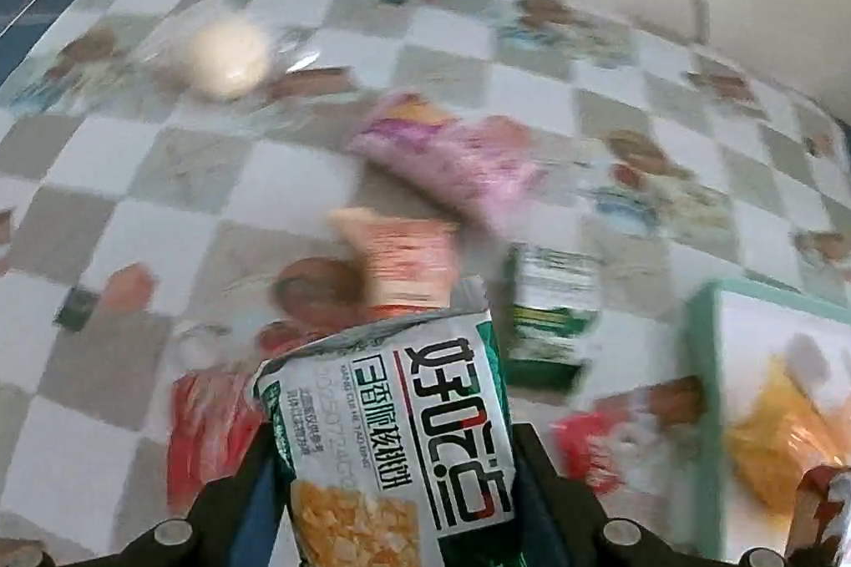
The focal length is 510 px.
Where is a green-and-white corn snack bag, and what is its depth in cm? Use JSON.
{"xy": [393, 465], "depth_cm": 10.0}
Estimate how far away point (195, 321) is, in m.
0.24
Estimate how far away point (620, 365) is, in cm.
25.6
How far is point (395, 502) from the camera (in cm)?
9.8
